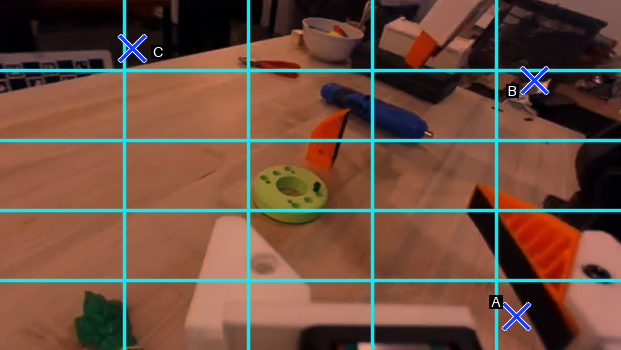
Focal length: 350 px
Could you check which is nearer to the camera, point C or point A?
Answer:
Point A, I think.
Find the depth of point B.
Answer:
Looks like 160.2 centimetres.
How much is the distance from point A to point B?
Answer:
Best guess: 158.6 centimetres.
